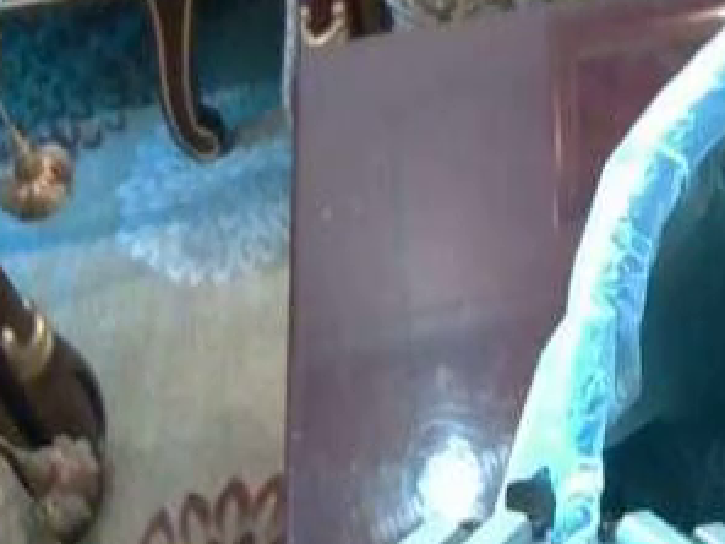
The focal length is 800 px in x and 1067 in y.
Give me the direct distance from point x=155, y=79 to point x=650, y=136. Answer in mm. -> 1594 millimetres
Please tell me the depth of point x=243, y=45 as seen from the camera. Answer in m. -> 1.654 metres
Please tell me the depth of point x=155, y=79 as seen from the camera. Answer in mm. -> 1693 millimetres
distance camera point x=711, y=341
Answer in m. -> 0.263 metres
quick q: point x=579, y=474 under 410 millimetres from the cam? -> Yes
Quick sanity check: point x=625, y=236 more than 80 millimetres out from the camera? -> Yes
